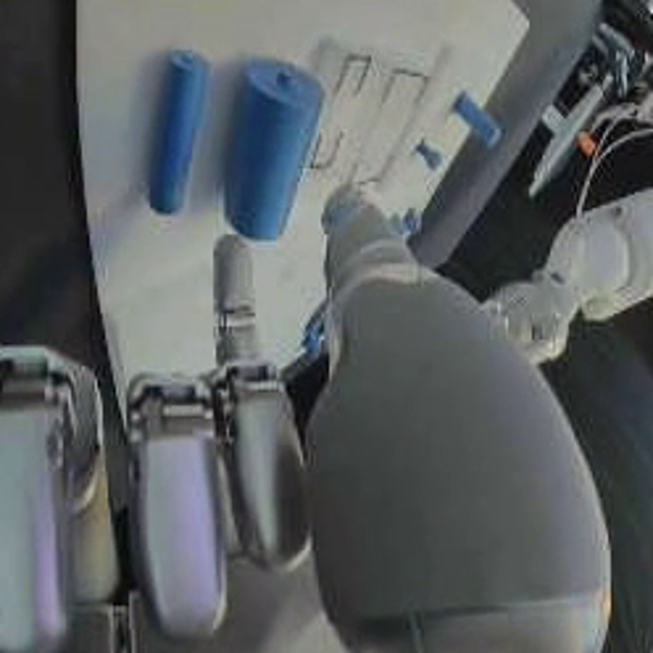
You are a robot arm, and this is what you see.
What depth would a depth sensor at the camera report for the thick cylinder near column 275, row 156 in centimeters? Return JSON.

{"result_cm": 13.7}

What distance is the surface at column 330, row 6 from the camera at in centimeters? Return JSON.

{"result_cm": 13.6}

How much distance lies between the surface at column 148, row 190 and the surface at column 132, row 354, point to point in centimeters? Return JSON.

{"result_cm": 9.3}

The surface at column 46, row 275 vs the surface at column 240, row 214: is the first one farther from the camera? Return JSON.

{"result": false}

the depth at the surface at column 148, row 190 in centimeters? Return JSON.

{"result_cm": 13.2}

Depth to the surface at column 132, row 354, please. Give it in centimeters. Return JSON.

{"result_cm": 19.1}

How far is the surface at column 46, row 275 located from the thick cylinder near column 275, row 156 in centimeters? Return JSON.

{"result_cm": 10.4}

Estimate the camera's range to the surface at column 217, row 180. Give it in centimeters. Return JSON.

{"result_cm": 15.9}

